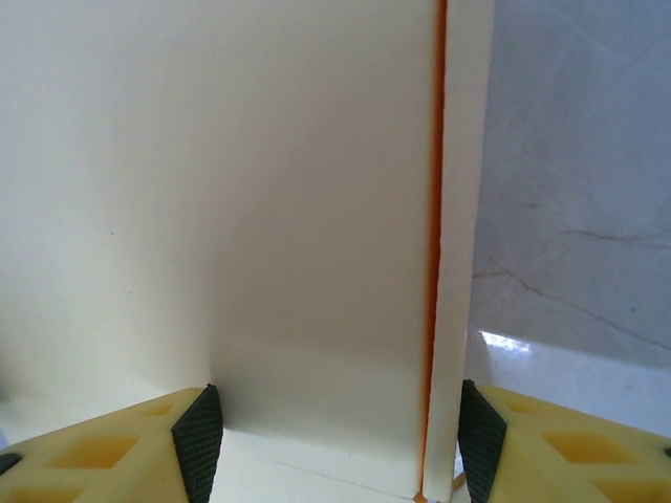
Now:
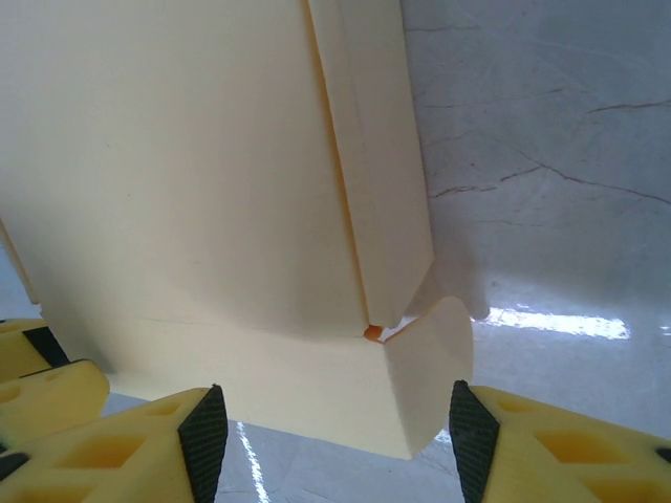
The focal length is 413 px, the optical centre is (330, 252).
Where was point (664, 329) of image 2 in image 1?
hidden
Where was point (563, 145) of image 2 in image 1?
[530, 257]
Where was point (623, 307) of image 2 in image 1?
hidden
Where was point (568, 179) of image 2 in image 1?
[530, 289]
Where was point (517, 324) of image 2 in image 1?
hidden
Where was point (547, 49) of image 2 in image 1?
[529, 165]
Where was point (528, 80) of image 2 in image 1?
[507, 189]
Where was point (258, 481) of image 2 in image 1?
out of view
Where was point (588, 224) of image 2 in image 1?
[541, 334]
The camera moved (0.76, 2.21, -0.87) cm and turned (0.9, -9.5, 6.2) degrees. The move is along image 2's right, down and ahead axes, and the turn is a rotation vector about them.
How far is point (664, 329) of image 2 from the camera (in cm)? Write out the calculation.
In image 1: hidden, so can't triangulate
Estimated depth ≈ 10.2 cm
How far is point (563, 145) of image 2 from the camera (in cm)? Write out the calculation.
In image 1: (530, 257)
Lens distortion: small
Without the rotation = (530, 257) rotated by (-0.9, 9.5, -6.2) degrees = (622, 237)
Parallax in y = 237 - 145 = 92 px
Pixels from centre = 237 - 252 = -15 px
Depth = (focal length · move down - pixels from centre · move ahead) / parallax = (413 · 2.21 - (-15) · (-0.87)) / 92 = (912.73 - 13.05) / 92 = 899.68 / 92 = 9.8 cm
